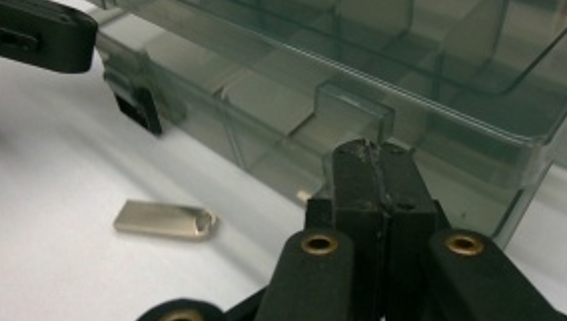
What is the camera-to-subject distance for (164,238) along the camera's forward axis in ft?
0.543

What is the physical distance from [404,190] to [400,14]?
0.161 metres

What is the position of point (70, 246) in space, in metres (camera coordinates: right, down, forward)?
(-0.078, 0.032, 0.170)

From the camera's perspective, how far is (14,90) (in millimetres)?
243

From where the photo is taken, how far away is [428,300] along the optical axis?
71 mm

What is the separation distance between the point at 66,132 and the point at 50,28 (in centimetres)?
5.2

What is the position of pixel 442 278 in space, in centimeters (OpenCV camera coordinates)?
(2.4, 1.8, 6.3)

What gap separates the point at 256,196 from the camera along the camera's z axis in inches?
6.77

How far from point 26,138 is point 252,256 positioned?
0.431 feet

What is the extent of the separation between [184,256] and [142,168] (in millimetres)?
51

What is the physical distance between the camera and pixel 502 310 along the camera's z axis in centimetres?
5.4

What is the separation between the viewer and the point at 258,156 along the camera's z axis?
162mm

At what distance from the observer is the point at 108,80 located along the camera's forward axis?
0.192 m

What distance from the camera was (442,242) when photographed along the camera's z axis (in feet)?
0.226

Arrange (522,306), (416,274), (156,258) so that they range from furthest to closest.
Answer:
(156,258) → (416,274) → (522,306)

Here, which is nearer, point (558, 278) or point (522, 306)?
point (522, 306)

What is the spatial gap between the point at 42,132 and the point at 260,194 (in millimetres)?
116

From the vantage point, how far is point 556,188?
0.153m

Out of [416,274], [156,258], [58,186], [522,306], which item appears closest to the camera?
[522,306]

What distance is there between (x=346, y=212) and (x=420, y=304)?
0.068ft

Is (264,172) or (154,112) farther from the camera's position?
(154,112)

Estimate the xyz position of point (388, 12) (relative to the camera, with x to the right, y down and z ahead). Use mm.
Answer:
(52, -73, 209)
